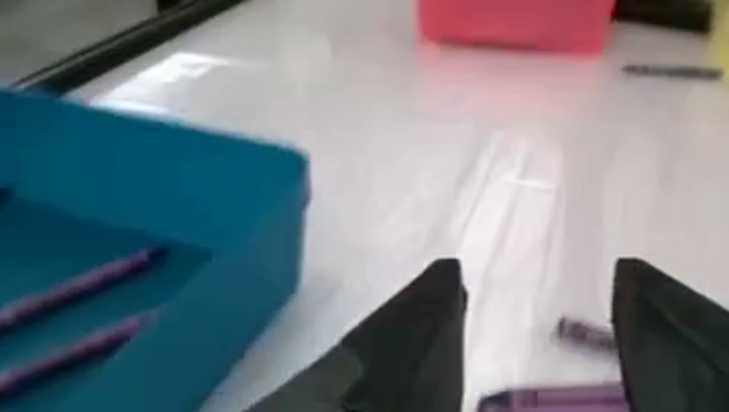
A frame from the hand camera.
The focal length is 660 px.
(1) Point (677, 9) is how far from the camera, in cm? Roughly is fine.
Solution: 68 cm
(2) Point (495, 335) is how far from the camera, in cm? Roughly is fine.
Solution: 32 cm
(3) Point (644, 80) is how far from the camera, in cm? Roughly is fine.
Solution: 59 cm
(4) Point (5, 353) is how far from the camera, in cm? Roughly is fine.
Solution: 31 cm
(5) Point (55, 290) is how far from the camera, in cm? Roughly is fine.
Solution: 34 cm
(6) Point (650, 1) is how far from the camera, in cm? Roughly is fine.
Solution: 70 cm
